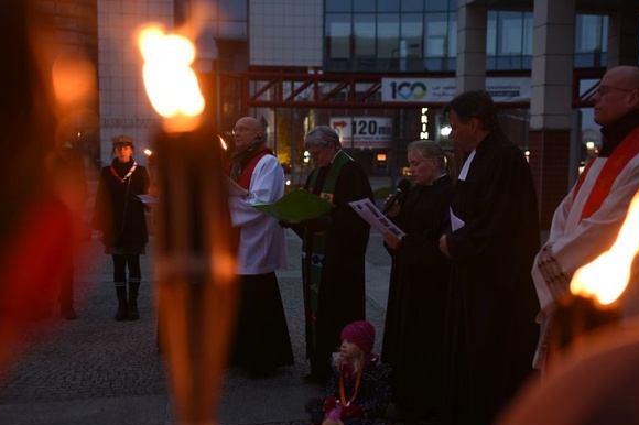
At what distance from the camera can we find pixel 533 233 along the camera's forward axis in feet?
12.3

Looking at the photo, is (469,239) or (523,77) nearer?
(469,239)

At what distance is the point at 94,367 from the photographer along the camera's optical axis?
5634 millimetres

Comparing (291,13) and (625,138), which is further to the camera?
(291,13)

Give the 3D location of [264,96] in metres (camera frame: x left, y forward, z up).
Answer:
(4.87, 61.08, 10.40)

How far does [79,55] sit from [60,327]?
17.6ft

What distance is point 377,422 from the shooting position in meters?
4.13

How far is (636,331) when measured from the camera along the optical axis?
27.0 inches

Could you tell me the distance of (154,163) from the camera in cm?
151

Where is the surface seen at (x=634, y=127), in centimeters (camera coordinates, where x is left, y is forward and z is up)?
(-142, 306, 39)

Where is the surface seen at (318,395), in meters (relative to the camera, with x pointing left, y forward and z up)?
(0.00, 4.90, -1.32)

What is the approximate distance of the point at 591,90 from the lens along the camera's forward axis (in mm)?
20723

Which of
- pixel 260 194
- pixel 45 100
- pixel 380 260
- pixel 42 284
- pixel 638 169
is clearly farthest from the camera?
pixel 380 260

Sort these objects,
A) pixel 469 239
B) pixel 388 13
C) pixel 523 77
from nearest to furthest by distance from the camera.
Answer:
1. pixel 469 239
2. pixel 523 77
3. pixel 388 13

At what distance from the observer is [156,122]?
1526 millimetres

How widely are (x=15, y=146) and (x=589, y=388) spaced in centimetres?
130

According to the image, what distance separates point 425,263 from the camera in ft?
13.4

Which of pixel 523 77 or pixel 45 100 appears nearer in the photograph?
pixel 45 100

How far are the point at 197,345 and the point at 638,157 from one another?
216 cm

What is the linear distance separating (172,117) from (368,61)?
4775 centimetres

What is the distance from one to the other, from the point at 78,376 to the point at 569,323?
153 inches

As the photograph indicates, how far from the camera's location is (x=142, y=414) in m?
4.54

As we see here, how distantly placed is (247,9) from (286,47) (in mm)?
4010
